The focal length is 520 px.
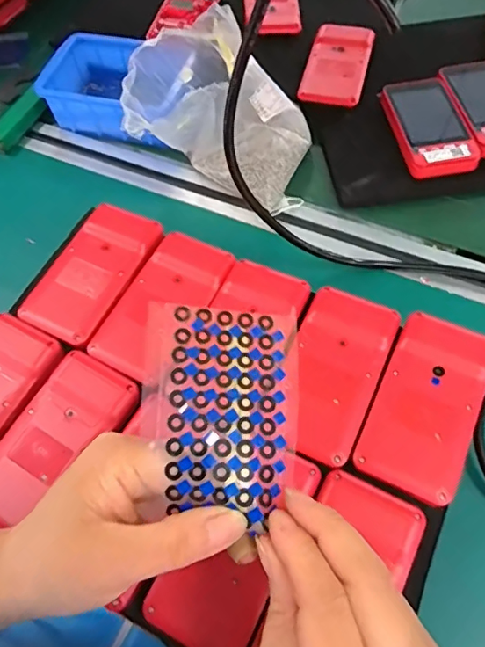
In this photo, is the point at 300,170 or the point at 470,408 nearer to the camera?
the point at 470,408

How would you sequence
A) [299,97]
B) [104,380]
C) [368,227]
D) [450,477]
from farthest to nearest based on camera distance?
[299,97]
[368,227]
[104,380]
[450,477]

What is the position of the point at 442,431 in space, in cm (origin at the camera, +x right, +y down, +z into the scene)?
(12.4, 6.7, 32.3)

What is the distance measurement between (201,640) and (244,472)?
0.423ft

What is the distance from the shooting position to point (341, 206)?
1.588 ft

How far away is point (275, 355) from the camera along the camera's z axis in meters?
0.242

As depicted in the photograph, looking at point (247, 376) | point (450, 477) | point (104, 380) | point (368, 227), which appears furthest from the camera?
point (368, 227)

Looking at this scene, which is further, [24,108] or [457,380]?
[24,108]

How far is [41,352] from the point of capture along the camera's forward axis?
371 millimetres

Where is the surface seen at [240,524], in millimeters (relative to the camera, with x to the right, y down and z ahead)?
(-1, 83, 215)

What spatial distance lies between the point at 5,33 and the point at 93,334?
0.466 metres

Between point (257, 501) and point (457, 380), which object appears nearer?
point (257, 501)

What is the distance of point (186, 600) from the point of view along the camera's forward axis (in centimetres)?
29.5

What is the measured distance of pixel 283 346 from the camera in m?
0.245

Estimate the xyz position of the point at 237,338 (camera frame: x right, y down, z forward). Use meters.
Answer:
(-0.002, 0.007, 0.241)

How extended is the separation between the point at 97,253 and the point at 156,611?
0.255 m

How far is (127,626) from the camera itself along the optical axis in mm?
414

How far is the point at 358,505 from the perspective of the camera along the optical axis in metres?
0.308

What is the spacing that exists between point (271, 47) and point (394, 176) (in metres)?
0.215

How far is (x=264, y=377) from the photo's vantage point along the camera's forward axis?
23.6 centimetres

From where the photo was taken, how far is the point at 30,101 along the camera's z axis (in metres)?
0.553

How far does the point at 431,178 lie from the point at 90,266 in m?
0.318

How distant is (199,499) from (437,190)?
38.8 centimetres
